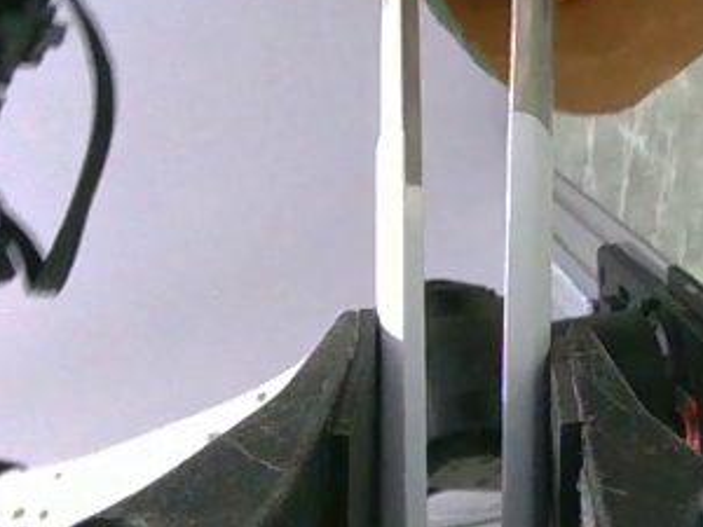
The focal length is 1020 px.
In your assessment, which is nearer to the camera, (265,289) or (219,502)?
(219,502)

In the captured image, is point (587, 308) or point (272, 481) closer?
point (272, 481)

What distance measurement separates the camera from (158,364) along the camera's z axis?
753 mm

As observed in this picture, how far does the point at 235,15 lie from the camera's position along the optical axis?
680mm

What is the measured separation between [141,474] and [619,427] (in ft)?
1.360

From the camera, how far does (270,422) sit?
0.360 feet

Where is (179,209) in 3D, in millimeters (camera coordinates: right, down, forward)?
(-113, -37, 717)

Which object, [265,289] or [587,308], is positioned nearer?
[587,308]

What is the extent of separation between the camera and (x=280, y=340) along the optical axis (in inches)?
29.81

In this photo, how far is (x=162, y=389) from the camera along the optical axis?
76.0 cm

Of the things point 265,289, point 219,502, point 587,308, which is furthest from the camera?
point 265,289

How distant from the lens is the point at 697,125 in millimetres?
419

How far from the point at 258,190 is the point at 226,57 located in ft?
0.305

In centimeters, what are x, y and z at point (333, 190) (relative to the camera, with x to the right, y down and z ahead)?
(-1.0, -5.1, 72.4)

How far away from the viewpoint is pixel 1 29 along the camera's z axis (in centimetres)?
25.8

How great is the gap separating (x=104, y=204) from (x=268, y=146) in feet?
0.374

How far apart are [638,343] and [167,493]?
14.91 inches

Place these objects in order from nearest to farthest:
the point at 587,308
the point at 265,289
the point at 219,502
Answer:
the point at 219,502, the point at 587,308, the point at 265,289

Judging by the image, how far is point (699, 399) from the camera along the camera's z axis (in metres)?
0.423

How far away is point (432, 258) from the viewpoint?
75.8cm

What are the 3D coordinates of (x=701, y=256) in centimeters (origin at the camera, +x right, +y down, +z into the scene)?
(15.4, -0.3, 43.1)

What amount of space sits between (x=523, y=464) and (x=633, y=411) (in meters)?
0.017
